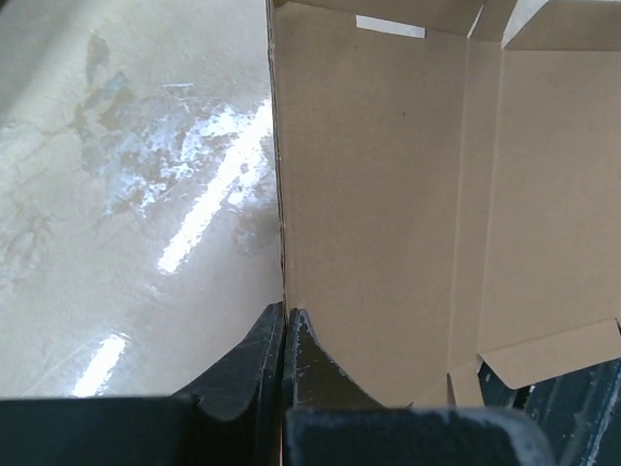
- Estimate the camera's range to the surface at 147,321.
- 25.2 cm
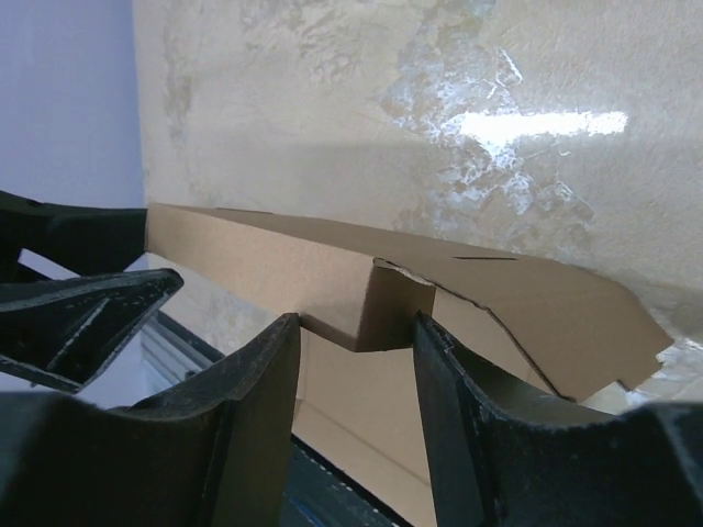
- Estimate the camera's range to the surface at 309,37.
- 33.1 cm
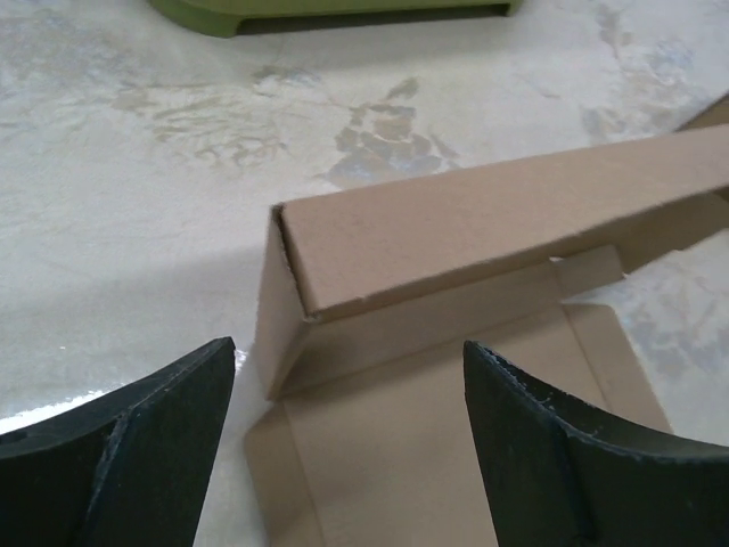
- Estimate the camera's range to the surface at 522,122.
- 34.2 cm
